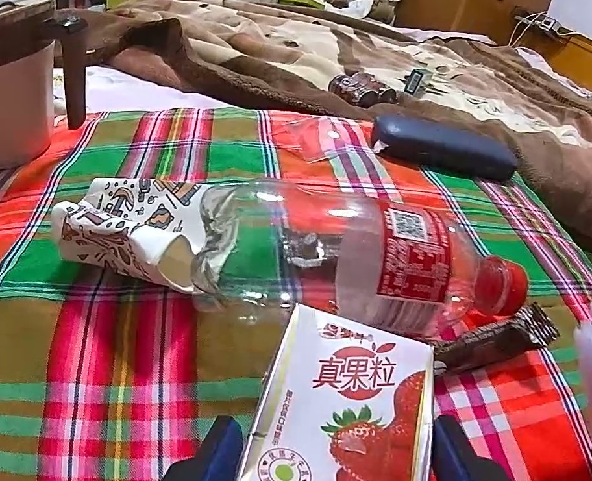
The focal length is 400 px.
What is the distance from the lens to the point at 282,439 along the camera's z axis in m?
0.09

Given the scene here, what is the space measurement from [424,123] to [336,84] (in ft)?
1.28

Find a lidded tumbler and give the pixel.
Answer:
(8,86)

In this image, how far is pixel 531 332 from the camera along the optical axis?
0.16 m

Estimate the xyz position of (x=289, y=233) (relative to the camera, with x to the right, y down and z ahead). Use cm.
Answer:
(-0.2, -0.3, 14.9)

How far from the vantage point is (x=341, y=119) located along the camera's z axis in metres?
0.38

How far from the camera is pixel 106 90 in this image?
54.6cm

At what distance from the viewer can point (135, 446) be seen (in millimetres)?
121

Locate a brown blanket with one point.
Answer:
(537, 125)

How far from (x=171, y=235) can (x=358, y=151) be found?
21.6 centimetres

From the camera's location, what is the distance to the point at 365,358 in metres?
0.12

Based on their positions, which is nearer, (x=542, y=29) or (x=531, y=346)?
(x=531, y=346)

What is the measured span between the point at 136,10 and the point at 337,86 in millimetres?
523

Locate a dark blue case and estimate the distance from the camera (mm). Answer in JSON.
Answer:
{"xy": [443, 148], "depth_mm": 334}

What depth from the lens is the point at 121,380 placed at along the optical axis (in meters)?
0.14

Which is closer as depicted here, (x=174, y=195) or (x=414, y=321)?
(x=414, y=321)

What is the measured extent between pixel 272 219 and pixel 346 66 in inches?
33.56

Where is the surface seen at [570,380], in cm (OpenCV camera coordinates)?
(14.8, 7.0, 16.8)

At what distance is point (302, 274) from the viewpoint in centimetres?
14.7

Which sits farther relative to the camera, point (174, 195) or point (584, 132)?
point (584, 132)
